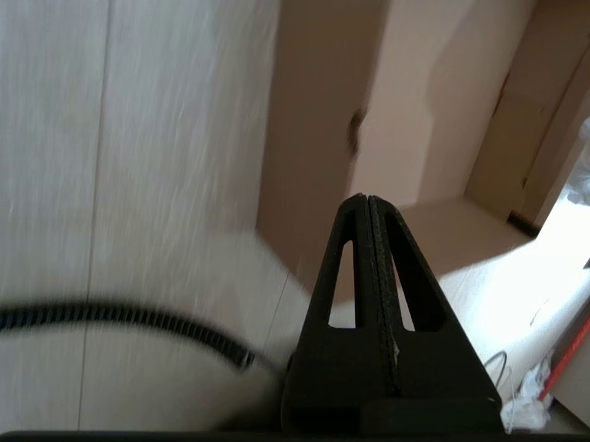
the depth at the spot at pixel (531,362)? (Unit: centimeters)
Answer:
127.5 cm or so.
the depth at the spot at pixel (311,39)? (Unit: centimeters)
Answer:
27.6 cm or so.
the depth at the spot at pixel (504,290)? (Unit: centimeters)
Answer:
81.5 cm or so.
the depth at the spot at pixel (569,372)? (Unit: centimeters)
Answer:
137.3 cm or so.
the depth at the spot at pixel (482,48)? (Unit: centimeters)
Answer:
40.9 cm or so.
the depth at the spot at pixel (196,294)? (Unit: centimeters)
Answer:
40.1 cm or so.
